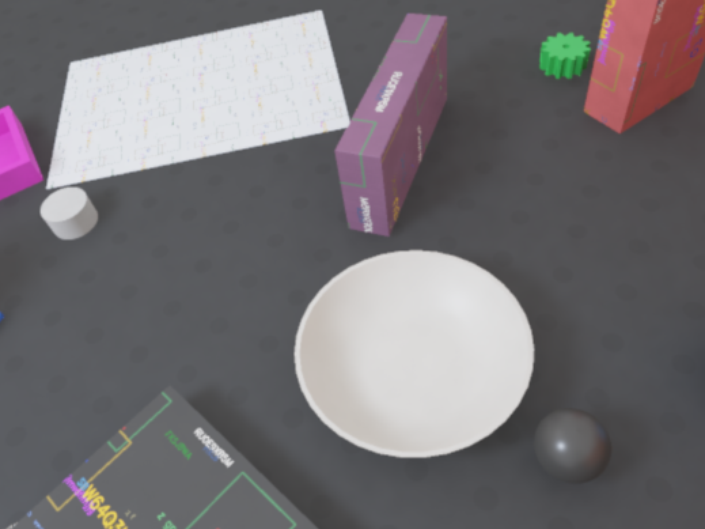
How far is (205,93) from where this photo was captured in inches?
26.28

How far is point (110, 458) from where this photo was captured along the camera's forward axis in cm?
39.9

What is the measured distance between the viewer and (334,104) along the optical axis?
63.1 cm

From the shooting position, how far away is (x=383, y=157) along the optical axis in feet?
1.500

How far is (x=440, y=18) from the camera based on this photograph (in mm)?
547

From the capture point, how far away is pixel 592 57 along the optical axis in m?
0.629

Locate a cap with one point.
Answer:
[69,212]

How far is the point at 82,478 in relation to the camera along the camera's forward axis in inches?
15.48
